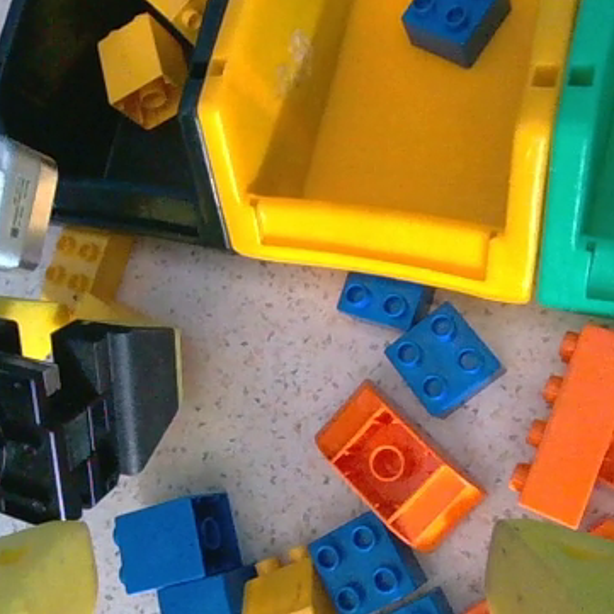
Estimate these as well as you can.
### With y measured downward from the top of the image, whose center has the higher y number, the blue brick near (x=441, y=359) or the blue lego near (x=456, y=12)?
A. the blue brick B. the blue lego
A. the blue brick

### Suppose the photo is turned upside down. Does the blue lego near (x=456, y=12) end up nearer the top than the blue brick near (x=441, y=359)?
A. yes B. no
B. no

